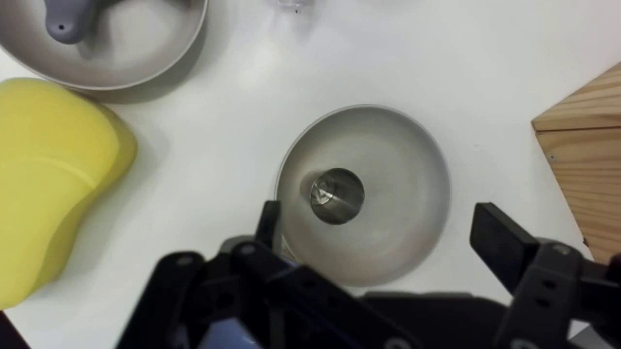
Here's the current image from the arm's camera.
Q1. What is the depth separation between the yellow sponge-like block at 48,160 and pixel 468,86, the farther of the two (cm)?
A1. 16.6 centimeters

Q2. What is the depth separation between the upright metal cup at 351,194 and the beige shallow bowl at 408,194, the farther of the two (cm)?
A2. 9.8 centimeters

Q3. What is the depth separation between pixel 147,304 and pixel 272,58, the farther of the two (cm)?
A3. 34.6 centimeters

